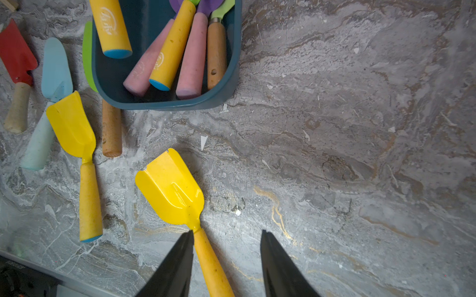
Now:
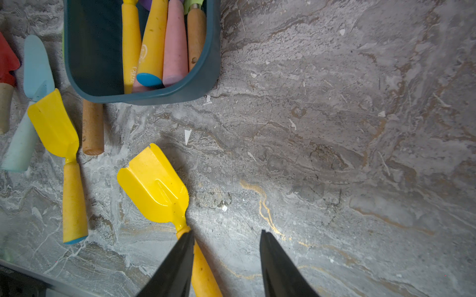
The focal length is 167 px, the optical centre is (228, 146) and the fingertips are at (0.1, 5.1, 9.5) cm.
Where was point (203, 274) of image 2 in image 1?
[217, 275]
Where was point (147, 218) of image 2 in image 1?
[162, 220]
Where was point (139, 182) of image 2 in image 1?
[155, 185]
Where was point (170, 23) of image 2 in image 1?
[193, 37]
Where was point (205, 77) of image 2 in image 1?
[227, 89]
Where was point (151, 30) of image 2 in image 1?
[171, 41]
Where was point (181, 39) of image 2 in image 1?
[201, 54]
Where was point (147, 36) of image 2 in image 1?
[167, 45]
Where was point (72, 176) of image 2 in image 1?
[89, 176]
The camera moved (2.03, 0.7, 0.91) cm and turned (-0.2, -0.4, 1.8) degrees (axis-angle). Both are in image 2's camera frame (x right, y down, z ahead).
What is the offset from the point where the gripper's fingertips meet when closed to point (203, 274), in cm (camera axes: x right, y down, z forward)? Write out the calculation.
Match in image 1: (217, 275)
Lens distortion: small
Corrected for the turn = (217, 275) rotated by (0.2, 0.4, -1.8) degrees = (222, 274)
Parallax in x = 222 − 203 = 19 px
Pixels from centre = 222 − 228 = -6 px
Depth = (focal length × move right − pixels from centre × move ahead) / parallax = (167 × 2.03 − (-6) × 0.91) / 19 = (339.01 − (-5.46)) / 19 = 344.47 / 19 = 18.1 cm
Right of the camera ≈ -2.7 cm
Down from the camera ≈ 13.0 cm
Offset = (right, down, depth) − fingertips = (-2.7, 13.0, 18.1) − (0.1, 5.1, 9.5) = (-2.8, 7.9, 8.6) cm
Would the fingertips close on that exact spot? no
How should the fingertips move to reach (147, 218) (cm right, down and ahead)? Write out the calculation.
Match in image 1: (162, 220)
Lens distortion: small
Corrected for the turn = (162, 220) rotated by (0.2, 0.4, -1.8) degrees = (166, 221)
Parallax in x = 166 − 147 = 19 px
Pixels from centre = 166 − 228 = -62 px
Depth = (focal length × move right − pixels from centre × move ahead) / parallax = (167 × 2.03 − (-62) × 0.91) / 19 = (339.01 − (-56.42)) / 19 = 395.43 / 19 = 20.8 cm
Right of the camera ≈ -10.1 cm
Down from the camera ≈ 8.5 cm
Offset = (right, down, depth) − fingertips = (-10.1, 8.5, 20.8) − (0.1, 5.1, 9.5) = (-10.2, 3.4, 11.3) cm
Would the fingertips close on that exact spot? no
